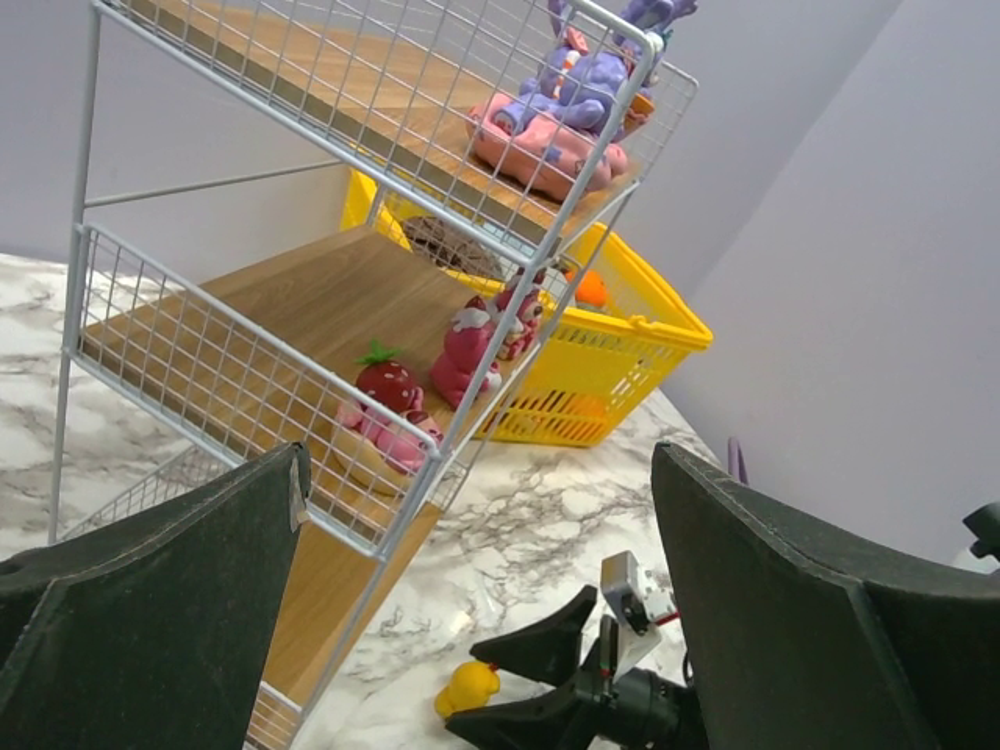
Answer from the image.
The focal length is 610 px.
(1) do i go right to grab the pink-red toy at (474, 327)?
1) Yes
2) No
Solution: 2)
(2) What is the remaining forward travel for the fingers to reach the pink-red toy at (474, 327)?
1) 12.8 cm
2) 8.8 cm
3) 18.7 cm
4) 27.2 cm
Solution: 3)
(3) how far forward must the claw go to be level with the strawberry
1) 21.1 cm
2) 6.4 cm
3) 3.5 cm
4) 11.6 cm
Solution: 4)
(4) Along the approach direction, how far is the yellow toy at (474, 683) past the fingertips?
1) 4.4 cm
2) 6.9 cm
Solution: 1)
